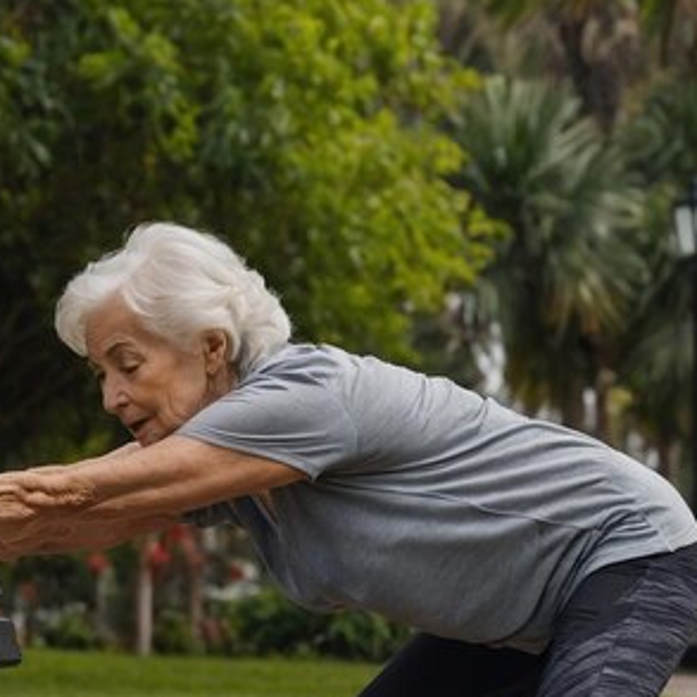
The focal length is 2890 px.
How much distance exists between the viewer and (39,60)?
20.0m

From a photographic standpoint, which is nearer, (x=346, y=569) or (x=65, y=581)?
(x=346, y=569)

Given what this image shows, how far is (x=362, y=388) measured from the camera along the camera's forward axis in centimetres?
503

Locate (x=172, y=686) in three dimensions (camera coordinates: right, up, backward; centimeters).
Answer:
(-125, -240, -2037)

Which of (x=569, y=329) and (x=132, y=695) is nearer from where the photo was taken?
(x=132, y=695)

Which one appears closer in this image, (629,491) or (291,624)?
(629,491)

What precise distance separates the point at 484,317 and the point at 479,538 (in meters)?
32.3

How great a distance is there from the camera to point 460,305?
128 feet

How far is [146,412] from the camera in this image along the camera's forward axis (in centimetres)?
508

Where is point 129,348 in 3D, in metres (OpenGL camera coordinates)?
(-0.38, 0.00, -5.05)

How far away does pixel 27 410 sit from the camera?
2630 cm

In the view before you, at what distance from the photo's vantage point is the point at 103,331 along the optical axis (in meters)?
5.04

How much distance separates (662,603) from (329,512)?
0.62 meters

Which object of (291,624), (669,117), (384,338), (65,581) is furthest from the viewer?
(669,117)

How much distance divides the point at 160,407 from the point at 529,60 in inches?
1687

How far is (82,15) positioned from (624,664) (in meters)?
15.8

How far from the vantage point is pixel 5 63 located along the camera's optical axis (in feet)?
65.0

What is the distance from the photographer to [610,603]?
5.13 metres

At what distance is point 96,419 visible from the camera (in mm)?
26900

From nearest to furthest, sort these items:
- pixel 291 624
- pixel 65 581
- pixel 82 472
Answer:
pixel 82 472 < pixel 291 624 < pixel 65 581

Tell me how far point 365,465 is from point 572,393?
1360 inches

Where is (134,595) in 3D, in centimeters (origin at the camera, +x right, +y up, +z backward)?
(-230, -266, -3094)

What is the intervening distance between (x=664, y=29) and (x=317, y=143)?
309cm
